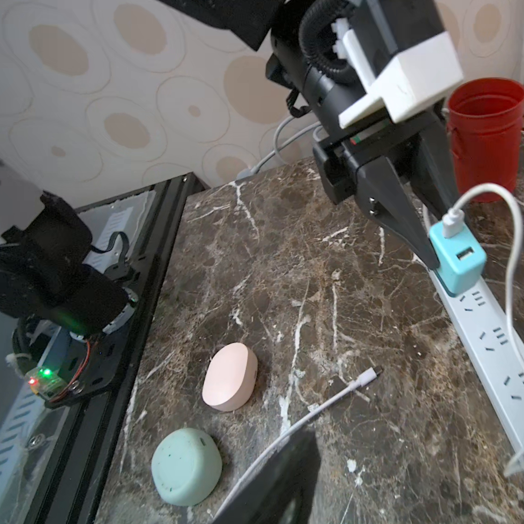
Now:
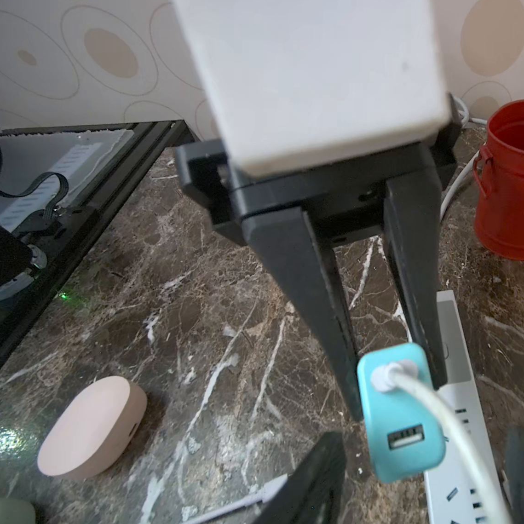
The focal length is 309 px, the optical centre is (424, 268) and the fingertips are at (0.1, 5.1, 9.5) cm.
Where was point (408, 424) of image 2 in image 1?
[464, 248]
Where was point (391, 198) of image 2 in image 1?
[424, 142]
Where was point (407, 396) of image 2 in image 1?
[460, 235]
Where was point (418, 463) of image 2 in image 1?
[475, 263]
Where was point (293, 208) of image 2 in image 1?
[380, 156]
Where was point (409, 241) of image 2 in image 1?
[438, 161]
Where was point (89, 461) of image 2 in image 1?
[237, 392]
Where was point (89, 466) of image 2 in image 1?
[237, 397]
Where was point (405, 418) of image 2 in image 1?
[462, 246]
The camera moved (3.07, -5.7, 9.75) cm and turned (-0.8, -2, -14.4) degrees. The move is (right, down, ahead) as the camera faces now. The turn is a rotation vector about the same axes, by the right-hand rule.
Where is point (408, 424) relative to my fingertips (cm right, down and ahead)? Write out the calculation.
Same point in image 1: (464, 248)
Lens distortion: small
Corrected for the turn = (464, 248) rotated by (0.8, 2, 14.4) degrees = (479, 256)
Shift in y = 256 - 424 = -168 px
Pixels from centre = 256 - 268 = -12 px
Depth = (focal length * move down - pixels from centre * move ahead) / shift = (309 * (-5.7) - (-12) * 9.75) / (-168) = (-1761.3 - (-117)) / (-168) = -1644.3 / (-168) = 9.8 cm
Right of the camera: about -0.5 cm
Down from the camera: about 4.6 cm
Offset = (right, down, depth) - fingertips = (-0.5, 4.6, 9.8) - (0.1, 5.1, 9.5) = (-0.6, -0.5, 0.3) cm
Is that point where the fingertips would close? yes
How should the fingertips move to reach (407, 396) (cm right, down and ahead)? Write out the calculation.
Same point in image 1: (460, 235)
Lens distortion: small
Corrected for the turn = (460, 235) rotated by (0.8, 2, 14.4) degrees = (479, 242)
Shift in y = 242 - 396 = -154 px
Pixels from centre = 242 - 268 = -26 px
Depth = (focal length * move down - pixels from centre * move ahead) / shift = (309 * (-5.7) - (-26) * 9.75) / (-154) = (-1761.3 - (-253.5)) / (-154) = -1507.8 / (-154) = 9.8 cm
Right of the camera: about -0.5 cm
Down from the camera: about 3.8 cm
Offset = (right, down, depth) - fingertips = (-0.5, 3.8, 9.8) - (0.1, 5.1, 9.5) = (-0.6, -1.3, 0.3) cm
Is that point where the fingertips would close? maybe
